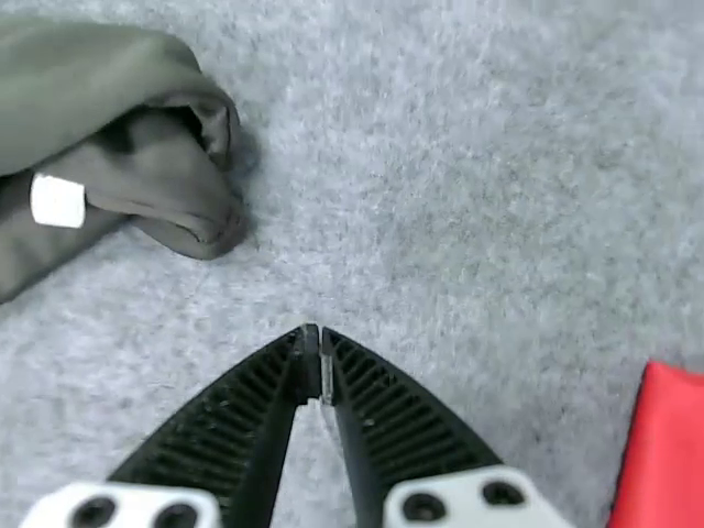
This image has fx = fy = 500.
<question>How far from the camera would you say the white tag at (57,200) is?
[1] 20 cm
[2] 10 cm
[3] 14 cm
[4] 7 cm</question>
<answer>[3]</answer>
